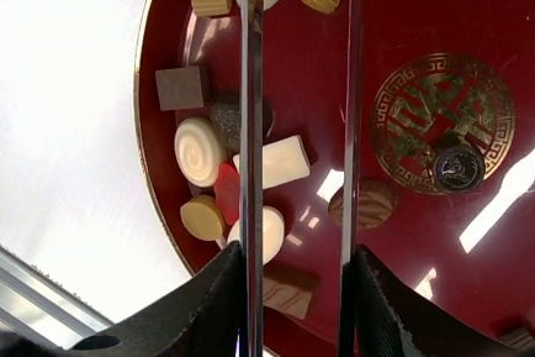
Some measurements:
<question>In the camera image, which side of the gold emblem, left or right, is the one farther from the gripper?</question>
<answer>right</answer>
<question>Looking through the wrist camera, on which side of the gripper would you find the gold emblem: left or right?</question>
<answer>right</answer>
